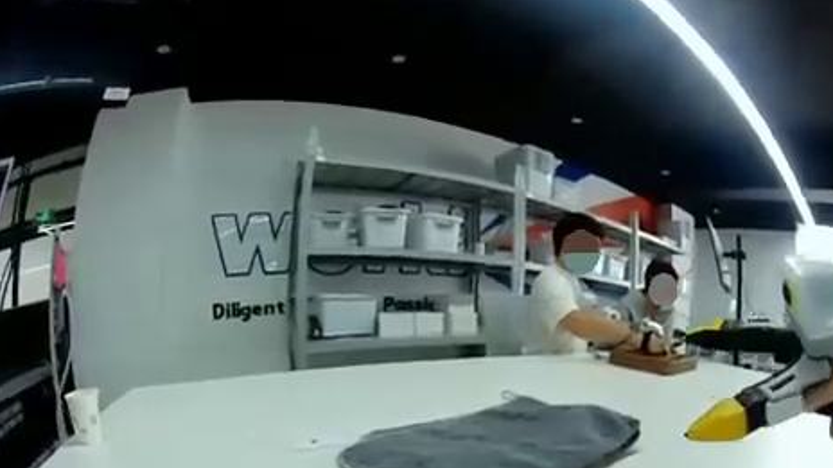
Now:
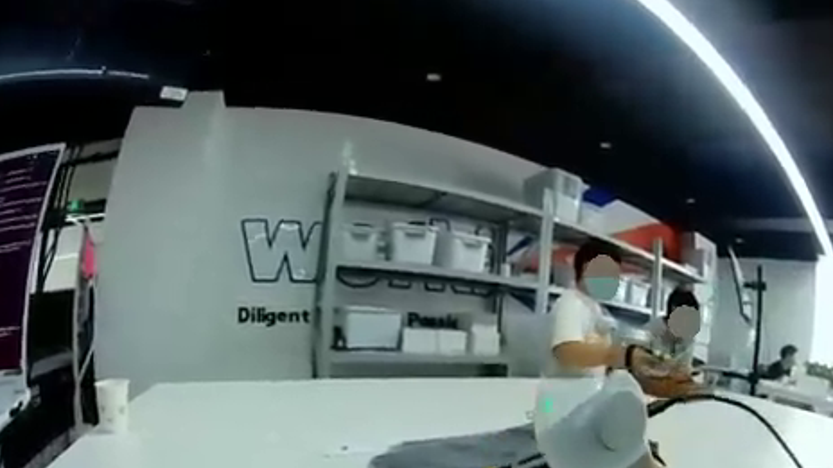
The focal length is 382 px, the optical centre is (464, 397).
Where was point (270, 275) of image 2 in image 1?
[242, 268]
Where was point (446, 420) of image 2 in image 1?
[419, 405]
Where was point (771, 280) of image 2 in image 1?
[750, 250]
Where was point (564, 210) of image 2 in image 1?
[537, 186]
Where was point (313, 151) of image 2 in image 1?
[278, 141]
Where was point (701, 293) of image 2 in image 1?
[679, 264]
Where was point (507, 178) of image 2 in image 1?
[477, 157]
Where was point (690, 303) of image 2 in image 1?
[667, 273]
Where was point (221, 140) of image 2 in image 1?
[187, 137]
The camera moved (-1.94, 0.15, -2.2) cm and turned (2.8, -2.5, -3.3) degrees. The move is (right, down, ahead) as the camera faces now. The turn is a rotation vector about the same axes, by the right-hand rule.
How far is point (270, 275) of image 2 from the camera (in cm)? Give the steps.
Same point in image 1: (242, 268)
Lens distortion: too large to triangulate
Estimated depth: about 232.6 cm
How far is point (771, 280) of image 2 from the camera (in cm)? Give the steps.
Same point in image 1: (750, 250)
Lens distortion: too large to triangulate
Estimated depth: about 444.9 cm
